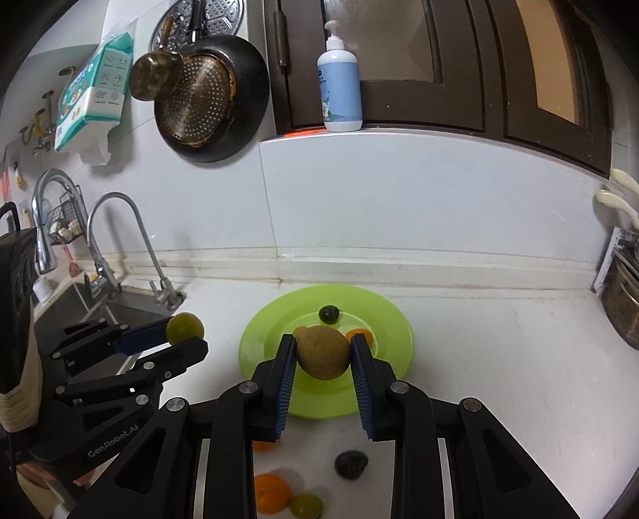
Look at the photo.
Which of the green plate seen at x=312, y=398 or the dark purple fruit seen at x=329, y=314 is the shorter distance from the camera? the green plate
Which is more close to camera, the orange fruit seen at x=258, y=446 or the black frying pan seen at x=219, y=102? the orange fruit
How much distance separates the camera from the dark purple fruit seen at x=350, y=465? ~6.3 in
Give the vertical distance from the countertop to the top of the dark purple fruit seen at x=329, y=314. ~1.1 in
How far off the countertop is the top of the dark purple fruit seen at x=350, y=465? ~1.0 in
